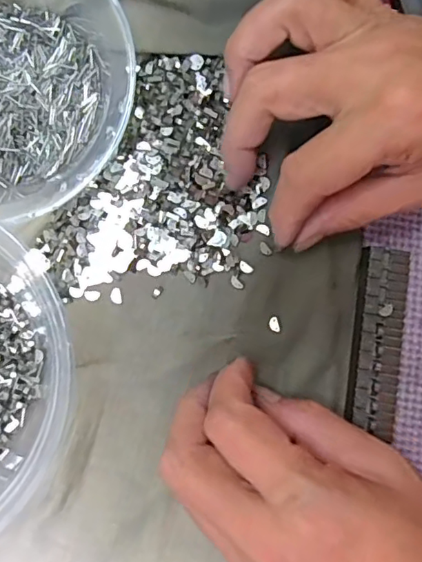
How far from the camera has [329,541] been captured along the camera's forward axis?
0.179 meters

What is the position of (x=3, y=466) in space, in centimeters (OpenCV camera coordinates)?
(-9.0, 8.0, 23.9)

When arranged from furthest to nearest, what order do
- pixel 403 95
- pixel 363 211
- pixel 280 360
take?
pixel 280 360, pixel 363 211, pixel 403 95

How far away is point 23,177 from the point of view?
24.1cm

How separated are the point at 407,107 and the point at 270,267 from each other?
0.094 m

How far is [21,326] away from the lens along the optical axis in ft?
0.807

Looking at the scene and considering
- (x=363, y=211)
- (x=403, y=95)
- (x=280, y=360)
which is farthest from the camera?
(x=280, y=360)

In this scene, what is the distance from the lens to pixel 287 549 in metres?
0.182

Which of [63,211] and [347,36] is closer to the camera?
[347,36]

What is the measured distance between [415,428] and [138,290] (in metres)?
0.136

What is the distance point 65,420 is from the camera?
24.2cm

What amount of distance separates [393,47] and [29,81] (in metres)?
0.152

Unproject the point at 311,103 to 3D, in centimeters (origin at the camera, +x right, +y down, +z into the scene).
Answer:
(3.7, -6.6, 20.1)

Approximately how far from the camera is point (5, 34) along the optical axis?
23.2 centimetres

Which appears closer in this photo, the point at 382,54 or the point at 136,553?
the point at 382,54

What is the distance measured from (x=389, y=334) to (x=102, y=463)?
13.6 cm

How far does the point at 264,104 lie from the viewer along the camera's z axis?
201 mm

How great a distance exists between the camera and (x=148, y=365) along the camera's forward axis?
0.807ft

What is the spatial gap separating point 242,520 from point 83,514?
0.085 m

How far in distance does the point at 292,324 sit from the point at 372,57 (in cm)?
11.6

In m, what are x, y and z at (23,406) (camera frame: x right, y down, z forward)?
(-0.083, 0.054, 0.240)

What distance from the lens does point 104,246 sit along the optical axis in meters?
0.247

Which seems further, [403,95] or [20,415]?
[20,415]
